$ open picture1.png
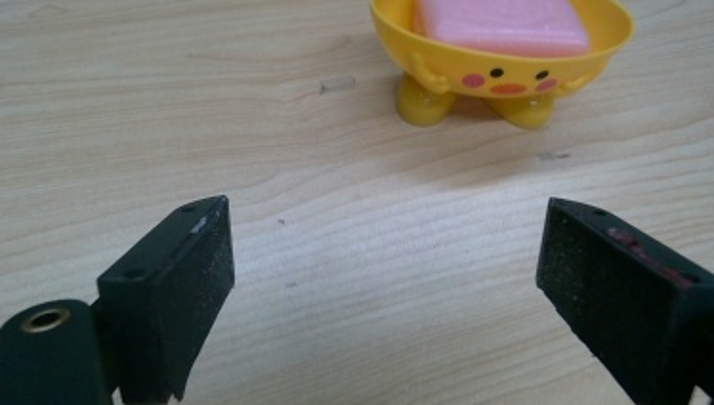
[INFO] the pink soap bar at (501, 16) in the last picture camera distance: 19 centimetres
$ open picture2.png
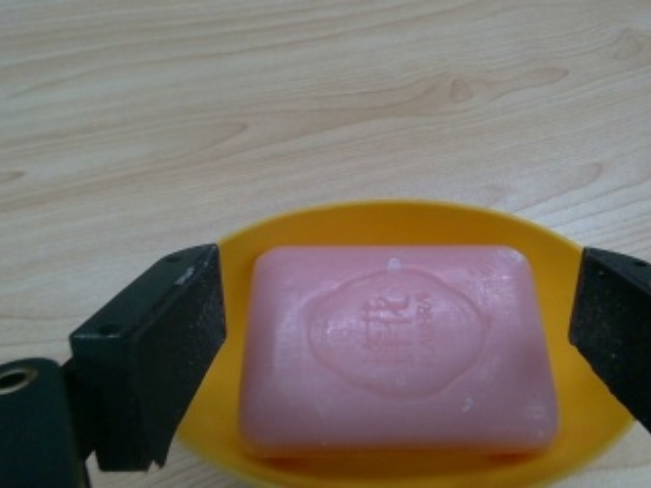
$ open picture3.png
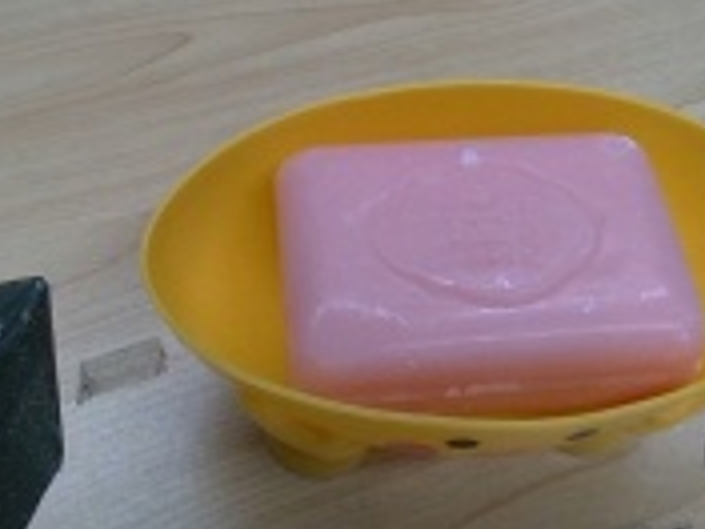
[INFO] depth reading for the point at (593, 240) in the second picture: 18 centimetres
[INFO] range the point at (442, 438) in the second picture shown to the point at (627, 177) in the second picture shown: 16 centimetres
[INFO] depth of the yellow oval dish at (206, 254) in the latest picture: 17 centimetres
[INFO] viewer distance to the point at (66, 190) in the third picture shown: 23 centimetres
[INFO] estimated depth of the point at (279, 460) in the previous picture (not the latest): 9 centimetres
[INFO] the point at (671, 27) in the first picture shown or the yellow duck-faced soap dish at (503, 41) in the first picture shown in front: the yellow duck-faced soap dish at (503, 41) in the first picture shown
